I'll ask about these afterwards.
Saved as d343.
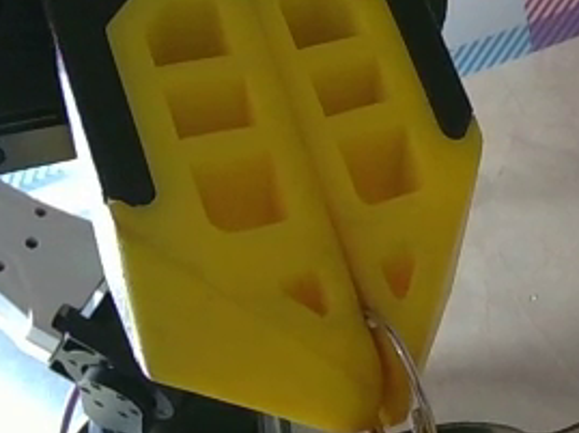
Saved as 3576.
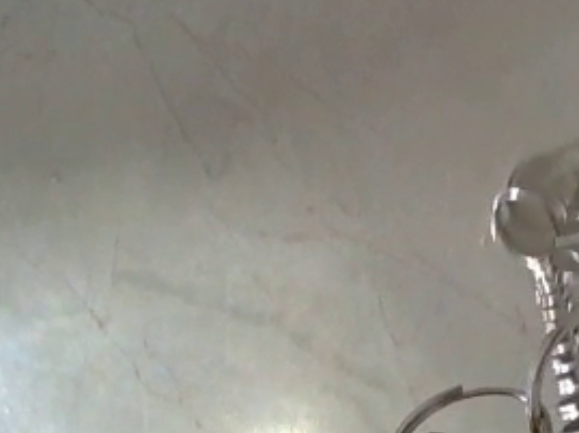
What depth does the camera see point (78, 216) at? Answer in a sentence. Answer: Point (78, 216) appears at a camera distance of 31.0 cm.
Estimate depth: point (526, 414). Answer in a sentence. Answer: Point (526, 414) sits 23.6 cm from the camera.
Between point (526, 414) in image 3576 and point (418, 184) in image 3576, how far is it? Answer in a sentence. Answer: The segment joining point (418, 184) in image 3576 and point (526, 414) in image 3576 has a length of 7.5 cm.
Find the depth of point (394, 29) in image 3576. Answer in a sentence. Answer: From the lens, point (394, 29) in image 3576 is about 25.6 cm away.
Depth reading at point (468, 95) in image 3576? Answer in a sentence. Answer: The camera is separated from point (468, 95) in image 3576 by 24.5 cm.
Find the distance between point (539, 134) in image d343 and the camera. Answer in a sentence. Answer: The distance between the camera and point (539, 134) in image d343 comes out to 61.6 cm.
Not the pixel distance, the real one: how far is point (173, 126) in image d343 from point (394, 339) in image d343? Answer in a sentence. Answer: Between point (173, 126) in image d343 and point (394, 339) in image d343, the distance is 3.8 cm.
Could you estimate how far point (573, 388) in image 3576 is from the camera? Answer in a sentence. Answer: The depth of point (573, 388) in image 3576 is 23.1 cm.
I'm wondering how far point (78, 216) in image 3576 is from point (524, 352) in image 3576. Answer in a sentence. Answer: The 3D distance between point (524, 352) in image 3576 and point (78, 216) in image 3576 comes to 16.3 cm.
